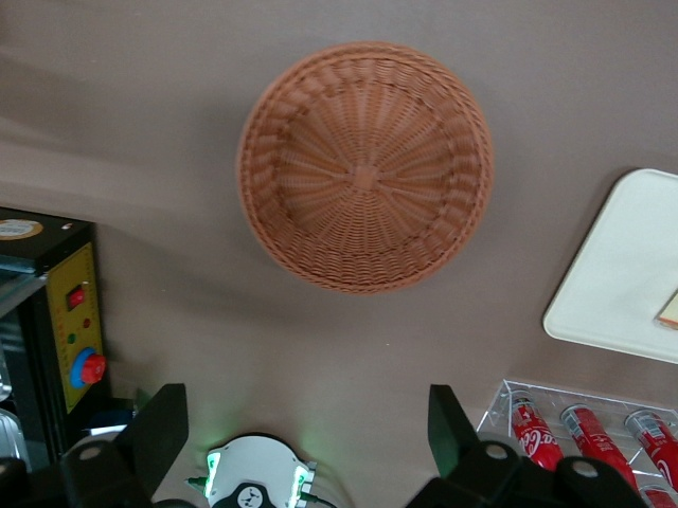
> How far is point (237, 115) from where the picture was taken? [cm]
about 49.6 cm
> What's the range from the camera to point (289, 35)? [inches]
about 17.9 in
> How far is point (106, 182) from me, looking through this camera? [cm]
about 53.5 cm
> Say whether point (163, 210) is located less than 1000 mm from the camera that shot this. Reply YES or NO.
YES
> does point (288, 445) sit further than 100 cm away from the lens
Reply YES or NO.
NO
